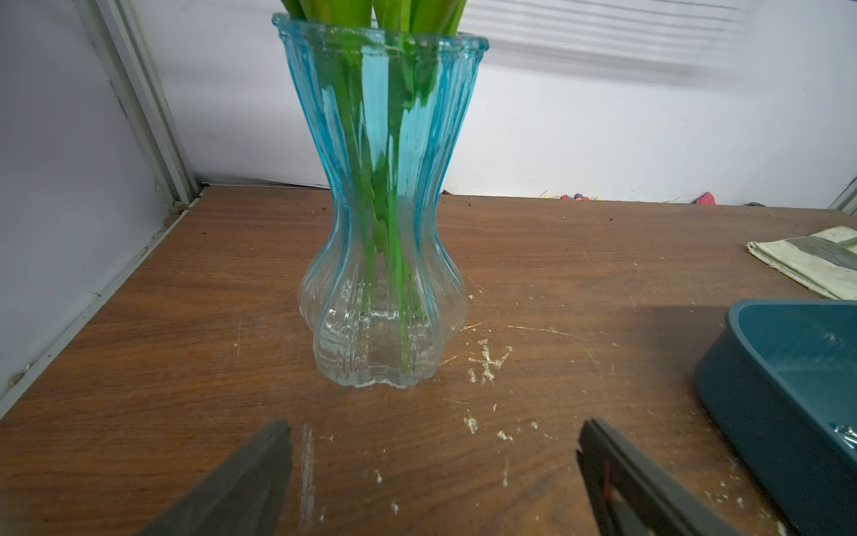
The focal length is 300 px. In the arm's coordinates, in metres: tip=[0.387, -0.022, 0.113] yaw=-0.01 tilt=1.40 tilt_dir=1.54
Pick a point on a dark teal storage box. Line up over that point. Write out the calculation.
Dark teal storage box: pixel (775, 374)
Going straight down, the gripper lands: below the image
Offset right in the image ≈ 0.210 m
Offset up in the image ≈ 0.060 m
Image right, in the arm's axes = (cos(yaw), sin(yaw)) = (cos(-0.01), sin(-0.01)) = (1.000, -0.010)
Image up, in the arm's axes = (-sin(yaw), cos(yaw)) = (0.010, 1.000)
Move = offset right × image right + offset up × image up = 0.210 × (1.000, -0.010) + 0.060 × (0.010, 1.000) = (0.211, 0.058) m
Target = tip + move = (0.387, -0.022) + (0.211, 0.058) = (0.598, 0.036) m
Length of the move = √(0.211² + 0.058²) = 0.219 m
Lined up before moving (within 0.02 m)? 0.219 ≥ 0.02, so no
